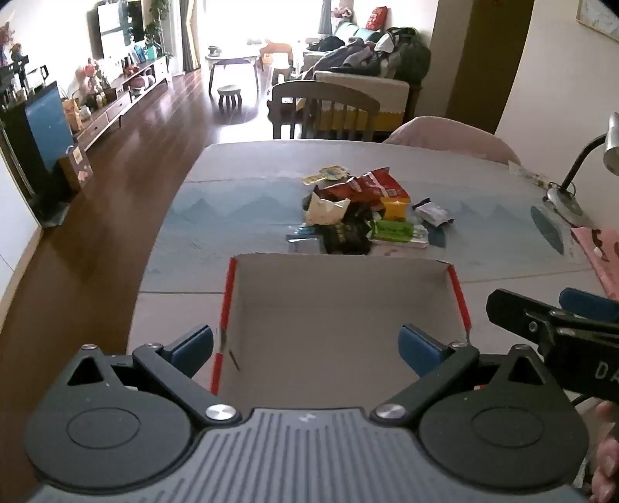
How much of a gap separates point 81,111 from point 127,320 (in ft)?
6.999

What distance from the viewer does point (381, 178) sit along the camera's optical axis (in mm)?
584

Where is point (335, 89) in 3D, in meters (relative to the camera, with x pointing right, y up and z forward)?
(0.117, 0.681, 1.027)

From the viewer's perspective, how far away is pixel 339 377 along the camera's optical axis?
1.144ft

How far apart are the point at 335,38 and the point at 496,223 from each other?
11.345ft

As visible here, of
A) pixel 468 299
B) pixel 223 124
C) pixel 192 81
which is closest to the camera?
pixel 468 299

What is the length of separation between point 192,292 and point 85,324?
3.887 ft

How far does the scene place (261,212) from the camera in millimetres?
540

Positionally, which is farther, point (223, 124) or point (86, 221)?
point (223, 124)

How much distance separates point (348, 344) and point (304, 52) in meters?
3.112

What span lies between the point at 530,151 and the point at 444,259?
3.338 ft

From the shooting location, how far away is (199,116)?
261.3 cm

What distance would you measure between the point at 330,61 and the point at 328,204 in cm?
200.0

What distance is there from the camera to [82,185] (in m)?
1.723

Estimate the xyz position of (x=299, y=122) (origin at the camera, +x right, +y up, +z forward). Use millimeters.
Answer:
(-62, 1206, 2375)

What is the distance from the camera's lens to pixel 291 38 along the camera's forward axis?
363.3cm

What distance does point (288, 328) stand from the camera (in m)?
0.390

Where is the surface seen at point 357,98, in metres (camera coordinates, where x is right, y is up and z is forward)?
(0.204, 0.635, 1.017)

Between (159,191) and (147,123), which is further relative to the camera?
(147,123)

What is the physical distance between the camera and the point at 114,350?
1059mm

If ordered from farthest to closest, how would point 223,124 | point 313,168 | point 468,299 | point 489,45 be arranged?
point 223,124, point 489,45, point 313,168, point 468,299

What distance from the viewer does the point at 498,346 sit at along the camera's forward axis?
1.251 feet

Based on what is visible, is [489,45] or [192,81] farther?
[192,81]
